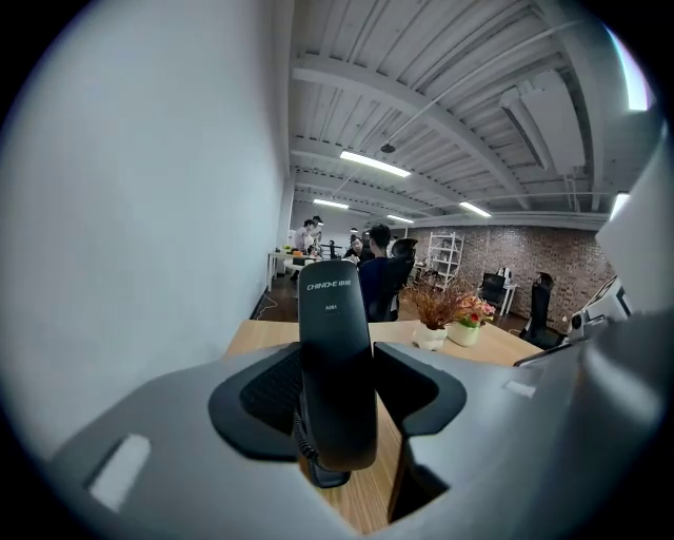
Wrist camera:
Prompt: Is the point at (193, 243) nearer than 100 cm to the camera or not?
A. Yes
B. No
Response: A. Yes

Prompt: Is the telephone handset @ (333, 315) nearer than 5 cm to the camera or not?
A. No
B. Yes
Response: A. No

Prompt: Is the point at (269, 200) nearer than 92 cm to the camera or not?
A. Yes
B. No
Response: B. No

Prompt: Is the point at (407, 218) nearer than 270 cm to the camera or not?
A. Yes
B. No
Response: B. No

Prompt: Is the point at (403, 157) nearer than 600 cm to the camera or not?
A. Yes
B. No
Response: A. Yes

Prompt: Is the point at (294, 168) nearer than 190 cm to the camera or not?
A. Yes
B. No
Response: B. No

